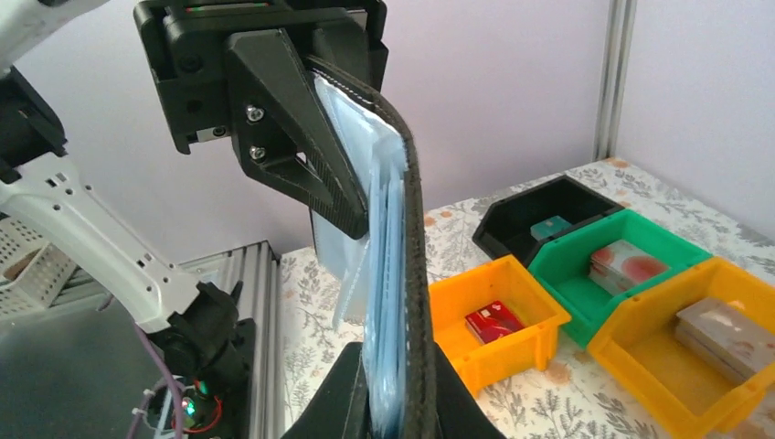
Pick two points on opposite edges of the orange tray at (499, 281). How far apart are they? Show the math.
Real size ≈ 12.9 cm
Edge pixels: (479, 267), (519, 371)
Size in pixels = √((519 - 479)² + (371 - 267)²) = 111 px
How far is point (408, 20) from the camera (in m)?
0.618
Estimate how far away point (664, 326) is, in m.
0.459
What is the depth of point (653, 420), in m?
0.390
